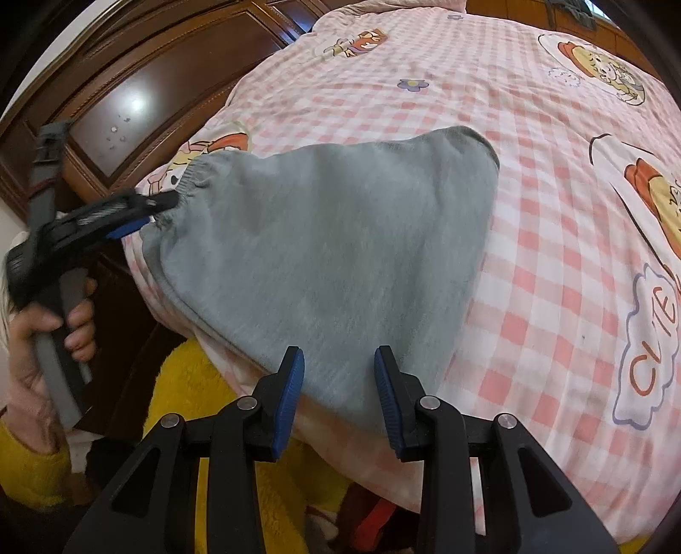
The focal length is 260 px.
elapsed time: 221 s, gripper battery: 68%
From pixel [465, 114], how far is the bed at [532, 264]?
22.6 centimetres
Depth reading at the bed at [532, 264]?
13.7 centimetres
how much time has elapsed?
221 seconds have elapsed.
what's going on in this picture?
a piece of grey fabric is laid out on a pink checked bed cover, with a hand-held gripper holding one corner of it and another gripper's jaws in the foreground.
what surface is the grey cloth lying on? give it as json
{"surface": "bed with a pink and white checked cover"}
